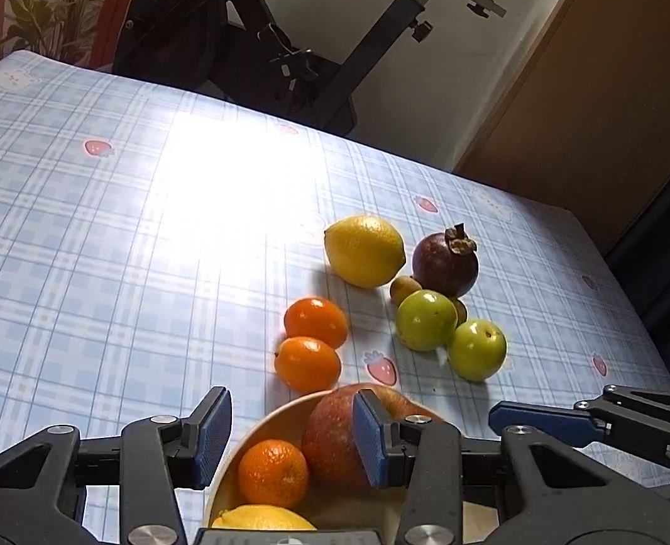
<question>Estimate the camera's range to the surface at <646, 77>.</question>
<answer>56.6 cm.</answer>
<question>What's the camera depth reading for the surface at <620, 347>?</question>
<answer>50.4 cm.</answer>
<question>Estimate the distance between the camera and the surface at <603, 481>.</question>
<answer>6.9 cm.</answer>
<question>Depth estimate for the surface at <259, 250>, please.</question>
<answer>36.3 cm.</answer>
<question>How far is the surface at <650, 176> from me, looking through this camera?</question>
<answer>65.0 cm.</answer>
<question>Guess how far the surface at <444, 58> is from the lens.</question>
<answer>122.8 cm.</answer>
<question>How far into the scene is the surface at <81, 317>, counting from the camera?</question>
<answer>25.9 cm.</answer>
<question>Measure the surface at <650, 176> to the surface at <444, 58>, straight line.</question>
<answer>76.2 cm.</answer>
